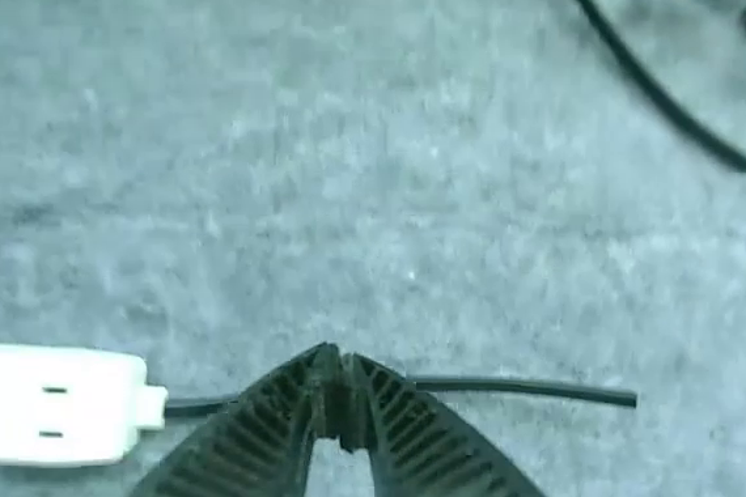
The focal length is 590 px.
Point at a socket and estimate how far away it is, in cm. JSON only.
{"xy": [46, 403], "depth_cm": 16.3}
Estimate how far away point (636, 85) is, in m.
0.20
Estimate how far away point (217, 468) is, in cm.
8.7
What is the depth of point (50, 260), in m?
0.19
